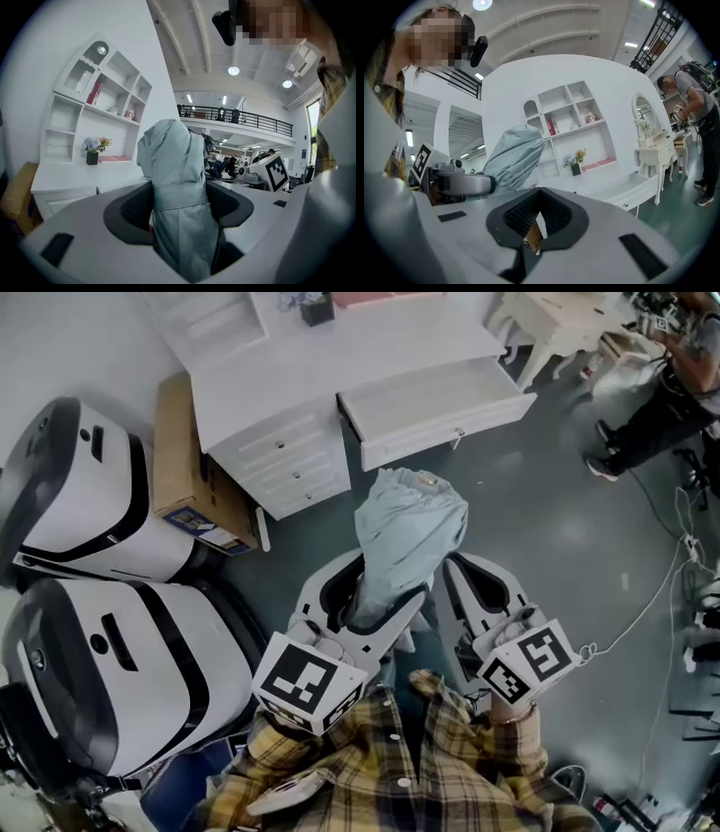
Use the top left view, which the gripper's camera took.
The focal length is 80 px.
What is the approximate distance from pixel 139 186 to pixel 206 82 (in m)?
6.047

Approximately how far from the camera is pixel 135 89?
106.0 cm

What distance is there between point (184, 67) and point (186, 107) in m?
2.601

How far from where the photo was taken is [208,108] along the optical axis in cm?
474.1

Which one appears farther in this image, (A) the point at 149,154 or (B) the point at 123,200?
(A) the point at 149,154

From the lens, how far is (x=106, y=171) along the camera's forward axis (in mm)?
551

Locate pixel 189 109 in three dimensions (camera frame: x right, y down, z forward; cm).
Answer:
(68.2, -204.6, 510.8)

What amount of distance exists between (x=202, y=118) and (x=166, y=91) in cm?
336.4

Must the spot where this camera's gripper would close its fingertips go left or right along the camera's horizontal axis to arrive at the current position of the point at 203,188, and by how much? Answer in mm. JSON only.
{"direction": "right", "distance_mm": 23}

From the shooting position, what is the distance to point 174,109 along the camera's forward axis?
7.776 ft

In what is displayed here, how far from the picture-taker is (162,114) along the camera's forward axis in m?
1.882

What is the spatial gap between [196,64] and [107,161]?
6.179 m

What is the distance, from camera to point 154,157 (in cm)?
10.5

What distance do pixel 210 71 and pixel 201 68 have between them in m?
0.678

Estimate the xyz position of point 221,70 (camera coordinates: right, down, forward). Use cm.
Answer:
(265.2, -443.0, 389.8)

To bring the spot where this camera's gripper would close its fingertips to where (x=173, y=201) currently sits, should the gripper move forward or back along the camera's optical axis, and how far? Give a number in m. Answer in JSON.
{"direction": "back", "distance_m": 0.027}

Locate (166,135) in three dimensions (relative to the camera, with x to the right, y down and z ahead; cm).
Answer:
(-1.6, -0.8, 10.8)

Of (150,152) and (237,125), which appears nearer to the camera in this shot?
(150,152)

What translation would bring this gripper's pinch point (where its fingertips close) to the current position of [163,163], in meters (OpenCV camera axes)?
(-0.026, -0.026, -0.009)

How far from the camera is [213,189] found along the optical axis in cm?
8.7

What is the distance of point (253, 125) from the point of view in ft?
12.584

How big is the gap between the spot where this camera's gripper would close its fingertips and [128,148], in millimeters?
1196

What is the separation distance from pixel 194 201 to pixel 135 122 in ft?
3.554

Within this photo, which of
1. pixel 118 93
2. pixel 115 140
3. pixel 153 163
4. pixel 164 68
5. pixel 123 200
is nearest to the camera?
pixel 123 200

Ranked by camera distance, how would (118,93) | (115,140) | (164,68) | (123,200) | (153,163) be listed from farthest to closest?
(164,68), (115,140), (118,93), (153,163), (123,200)

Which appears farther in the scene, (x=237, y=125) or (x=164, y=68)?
(x=237, y=125)

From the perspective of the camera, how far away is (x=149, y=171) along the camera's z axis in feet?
0.344
